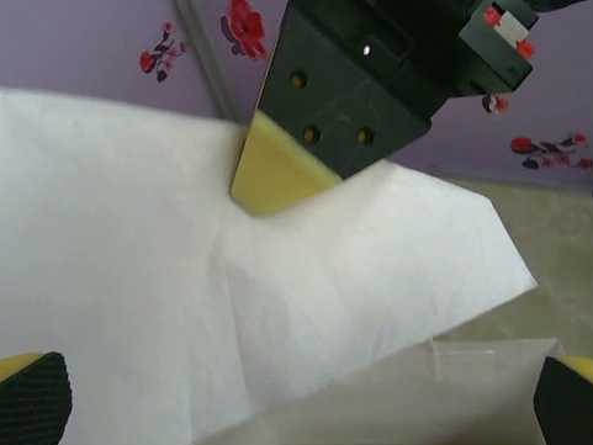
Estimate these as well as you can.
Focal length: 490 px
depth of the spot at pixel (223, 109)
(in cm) 93.1 cm.
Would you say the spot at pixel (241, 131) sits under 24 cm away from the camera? Yes.
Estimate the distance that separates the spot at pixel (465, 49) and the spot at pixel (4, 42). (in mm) 614 mm.
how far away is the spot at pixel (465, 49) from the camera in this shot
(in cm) 13.2 cm.
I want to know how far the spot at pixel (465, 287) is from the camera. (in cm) 18.5 cm.
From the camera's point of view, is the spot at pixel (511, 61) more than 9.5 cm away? Yes.
